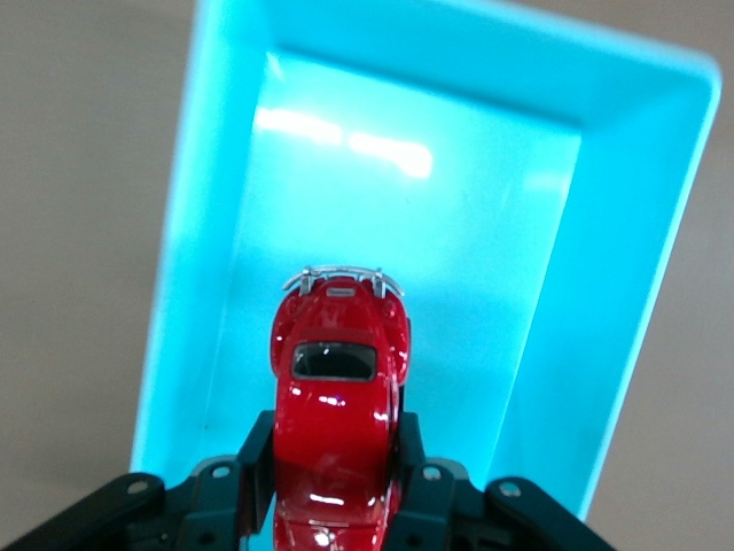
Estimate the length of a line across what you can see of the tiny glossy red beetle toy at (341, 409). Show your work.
Real span: about 3.9 cm
Edge pixels: (275, 409), (401, 409)
Apparent span = 401 - 275 = 126 px
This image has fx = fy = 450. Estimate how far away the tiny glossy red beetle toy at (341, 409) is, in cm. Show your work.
Depth = focal length * real span / apparent span = 450 * 3.9 / 126 = 13.9 cm
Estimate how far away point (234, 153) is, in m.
0.26
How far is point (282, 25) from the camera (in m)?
0.26
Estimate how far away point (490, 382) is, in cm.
33.0
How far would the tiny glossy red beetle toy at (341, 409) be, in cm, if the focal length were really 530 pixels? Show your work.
Depth = focal length * real span / apparent span = 530 * 3.9 / 126 = 16.4 cm
